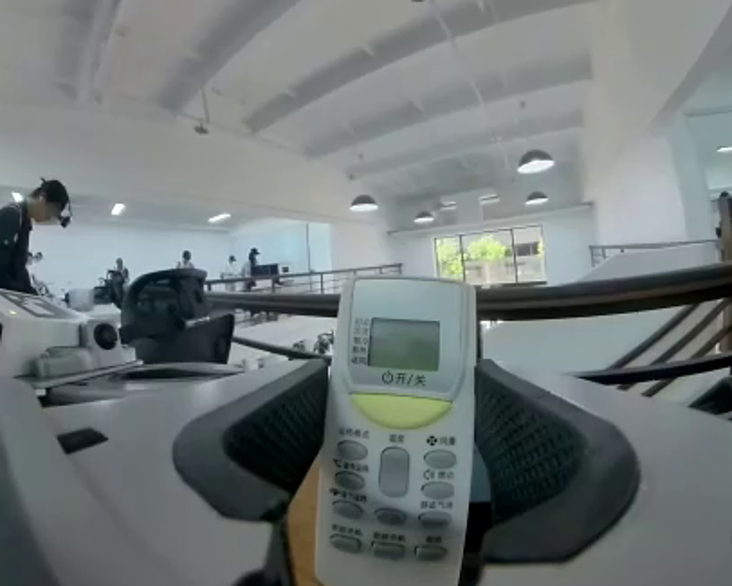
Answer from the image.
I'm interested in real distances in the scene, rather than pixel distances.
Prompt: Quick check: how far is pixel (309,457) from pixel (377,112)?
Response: 463 centimetres

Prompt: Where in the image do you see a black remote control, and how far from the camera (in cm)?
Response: I don't see the black remote control anywhere in the frame.

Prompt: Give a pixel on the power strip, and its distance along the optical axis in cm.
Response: I can't spot any power strip.

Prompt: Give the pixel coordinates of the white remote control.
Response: (397,457)

